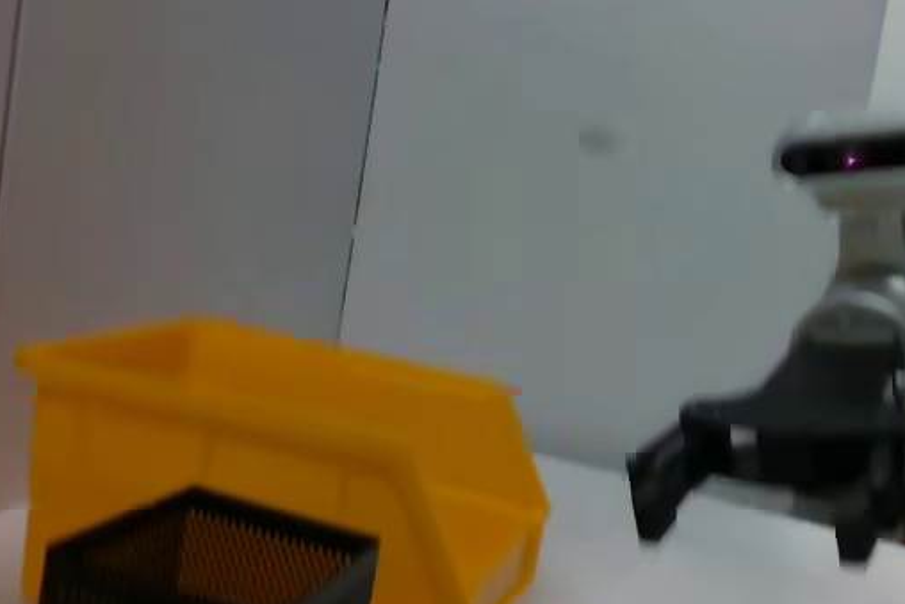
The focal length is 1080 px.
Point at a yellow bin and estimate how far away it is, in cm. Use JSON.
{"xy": [405, 453], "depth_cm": 42.6}
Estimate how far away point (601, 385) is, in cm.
90.7
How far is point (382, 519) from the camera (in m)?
0.44
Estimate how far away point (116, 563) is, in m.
0.33
